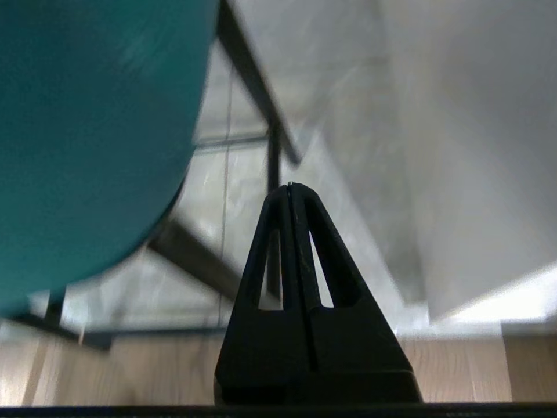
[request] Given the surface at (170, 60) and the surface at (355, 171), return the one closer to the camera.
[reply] The surface at (170, 60).
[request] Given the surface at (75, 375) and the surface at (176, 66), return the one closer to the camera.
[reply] The surface at (176, 66).
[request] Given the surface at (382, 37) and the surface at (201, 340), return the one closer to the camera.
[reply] The surface at (201, 340).
